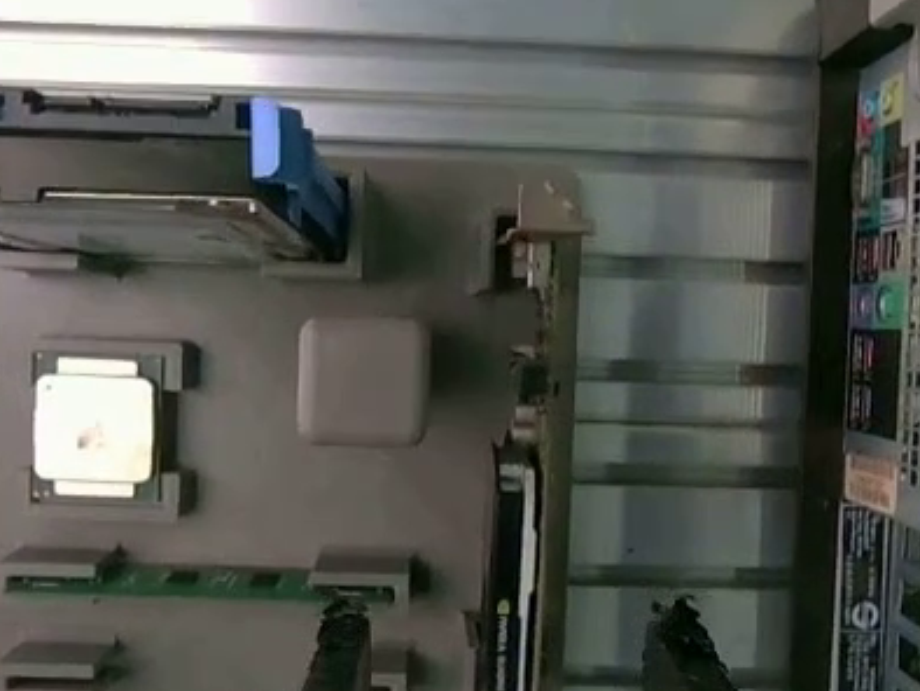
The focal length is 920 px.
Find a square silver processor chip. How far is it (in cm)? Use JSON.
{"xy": [92, 421], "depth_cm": 32.7}
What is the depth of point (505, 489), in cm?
27.4
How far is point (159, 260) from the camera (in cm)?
32.9
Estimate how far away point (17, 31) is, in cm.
34.6
